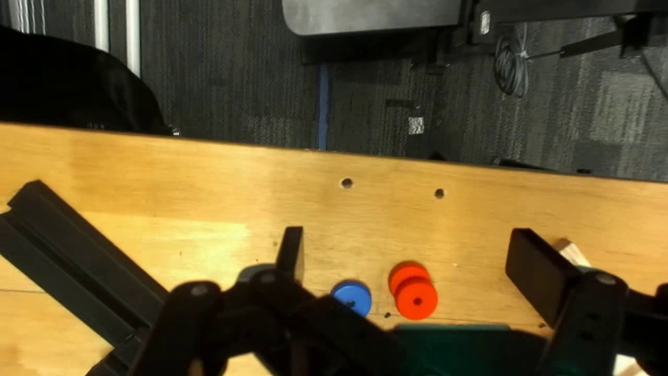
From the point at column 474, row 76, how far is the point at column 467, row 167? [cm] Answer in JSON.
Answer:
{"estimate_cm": 94.6}
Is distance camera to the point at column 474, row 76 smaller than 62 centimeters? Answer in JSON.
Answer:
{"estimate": false}
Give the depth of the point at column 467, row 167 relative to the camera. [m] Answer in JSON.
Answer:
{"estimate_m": 0.321}
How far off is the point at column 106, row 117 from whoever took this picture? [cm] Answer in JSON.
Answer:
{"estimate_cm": 99.0}
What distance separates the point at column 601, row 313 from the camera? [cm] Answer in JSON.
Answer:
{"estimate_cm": 9.2}
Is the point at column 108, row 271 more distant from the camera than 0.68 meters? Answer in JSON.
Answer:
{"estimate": false}
